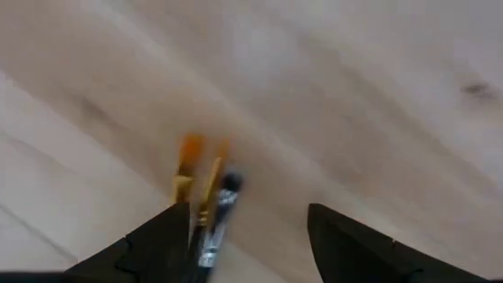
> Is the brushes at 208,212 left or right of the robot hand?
I'm going with left.
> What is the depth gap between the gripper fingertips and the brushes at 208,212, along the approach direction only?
I'd say 6 millimeters.
